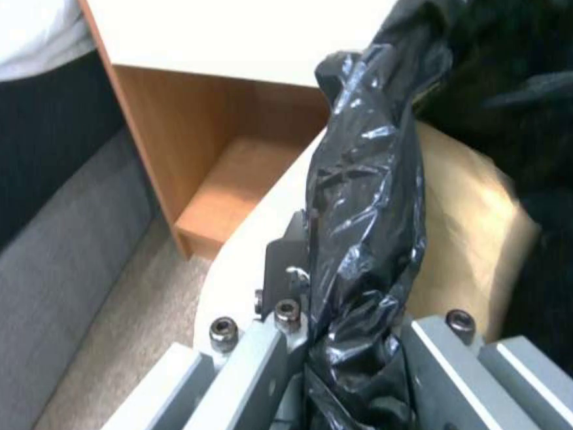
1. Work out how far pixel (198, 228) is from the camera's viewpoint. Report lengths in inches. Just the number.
20
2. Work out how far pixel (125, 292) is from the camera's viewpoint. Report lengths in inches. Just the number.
21
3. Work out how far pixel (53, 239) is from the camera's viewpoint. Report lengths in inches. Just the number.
16
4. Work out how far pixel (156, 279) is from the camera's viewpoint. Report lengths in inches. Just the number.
21
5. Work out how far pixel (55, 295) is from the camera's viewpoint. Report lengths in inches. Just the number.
17
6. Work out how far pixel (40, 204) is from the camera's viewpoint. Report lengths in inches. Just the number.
15
